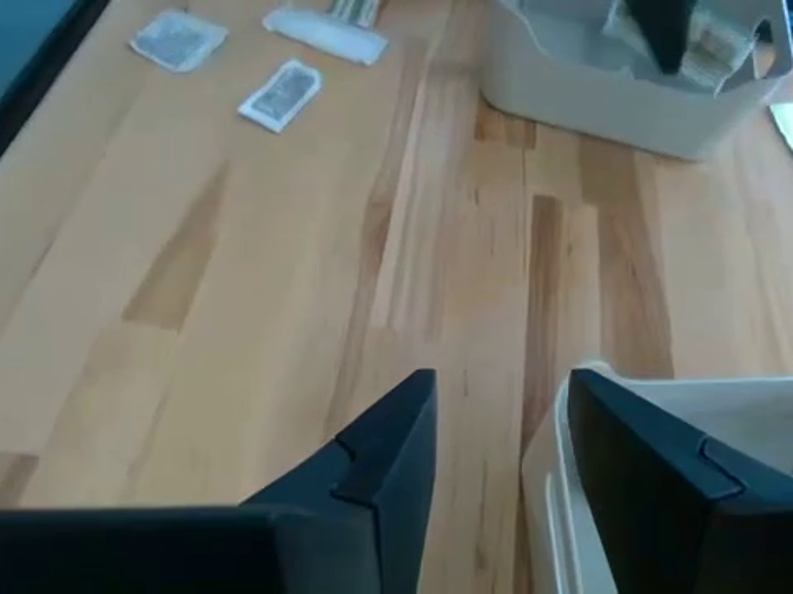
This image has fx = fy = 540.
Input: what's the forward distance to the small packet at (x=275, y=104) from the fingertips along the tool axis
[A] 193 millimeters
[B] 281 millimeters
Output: [B] 281 millimeters
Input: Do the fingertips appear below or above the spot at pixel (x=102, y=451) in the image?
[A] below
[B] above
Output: [B] above
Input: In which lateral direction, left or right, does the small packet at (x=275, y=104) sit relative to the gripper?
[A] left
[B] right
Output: [A] left
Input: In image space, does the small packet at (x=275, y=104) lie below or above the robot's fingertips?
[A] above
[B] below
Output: [A] above
